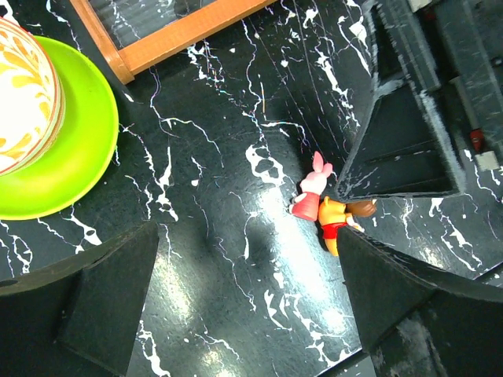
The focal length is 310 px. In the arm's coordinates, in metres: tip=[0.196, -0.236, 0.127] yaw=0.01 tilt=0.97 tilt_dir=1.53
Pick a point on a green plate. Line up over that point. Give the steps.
Green plate: pixel (39, 190)
Going straight down, the gripper lands at: (239, 228)
Gap right in the picture ≈ -0.167 m
Gap up in the picture ≈ 0.028 m
Picture right, in the arm's axes = (cos(yaw), sin(yaw)) = (cos(0.01), sin(0.01)) = (1.000, 0.010)
Picture up, in the arm's axes = (-sin(yaw), cos(yaw)) = (-0.010, 1.000)
Move = gap right × picture right + gap up × picture up = -0.167 × (1.000, 0.010) + 0.028 × (-0.010, 1.000) = (-0.167, 0.026) m
Goal = tip + move = (0.196, -0.236) + (-0.167, 0.026) = (0.029, -0.210) m
Length of the move = √((-0.167)² + 0.026²) = 0.169 m
Lined up already (within 0.02 m)? 0.169 ≥ 0.02, so no
